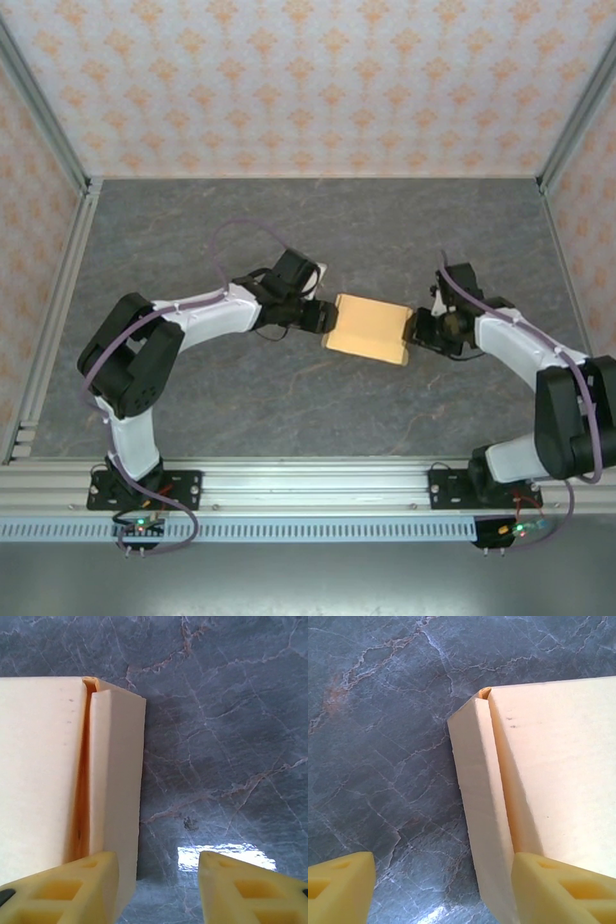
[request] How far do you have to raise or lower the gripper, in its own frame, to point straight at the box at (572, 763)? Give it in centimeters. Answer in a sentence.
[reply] Offset is 2.8 cm up.
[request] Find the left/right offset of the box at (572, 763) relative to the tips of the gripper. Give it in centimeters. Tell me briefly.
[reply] About 5.5 cm to the right, I think.
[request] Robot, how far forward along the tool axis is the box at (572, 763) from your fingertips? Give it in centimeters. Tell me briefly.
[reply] About 2.9 cm, forward only.
